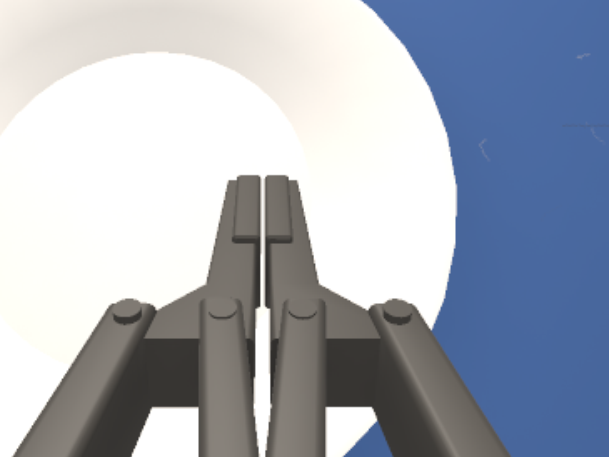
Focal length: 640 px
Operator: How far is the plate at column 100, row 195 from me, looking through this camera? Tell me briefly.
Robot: Looks like 20.6 cm.
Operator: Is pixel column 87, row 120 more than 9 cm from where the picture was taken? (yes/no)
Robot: yes
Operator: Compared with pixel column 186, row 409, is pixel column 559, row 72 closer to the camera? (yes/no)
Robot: no
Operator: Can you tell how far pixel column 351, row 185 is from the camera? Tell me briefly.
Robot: 20.3 cm.
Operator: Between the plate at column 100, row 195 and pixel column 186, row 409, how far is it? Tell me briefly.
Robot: About 7.2 cm apart.
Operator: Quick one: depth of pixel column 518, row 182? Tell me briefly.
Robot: Maybe 21.5 cm.
